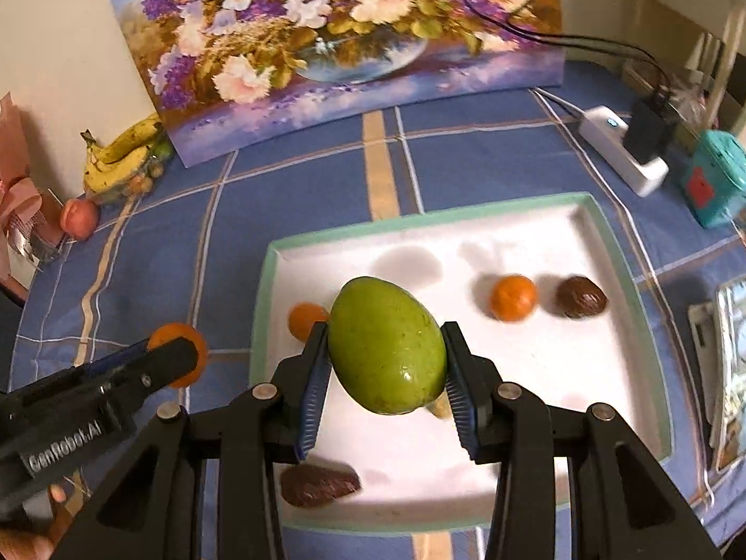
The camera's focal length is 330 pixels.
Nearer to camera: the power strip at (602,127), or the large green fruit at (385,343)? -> large green fruit
